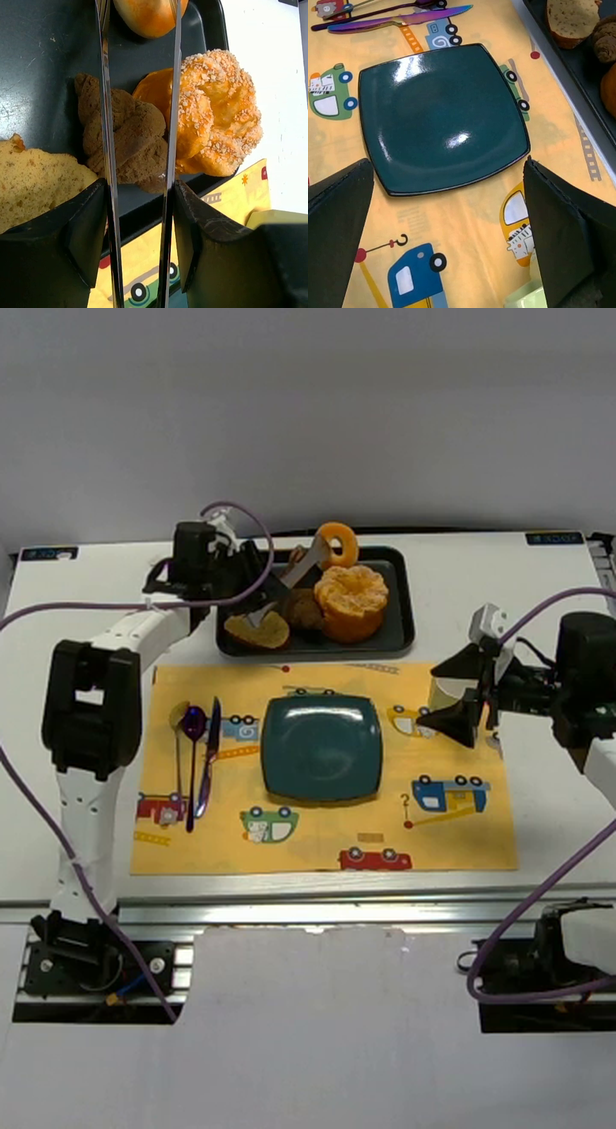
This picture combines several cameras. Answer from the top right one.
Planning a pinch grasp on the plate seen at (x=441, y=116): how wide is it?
Best guess: 18.6 centimetres.
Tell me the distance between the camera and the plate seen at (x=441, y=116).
36.8 centimetres or so.
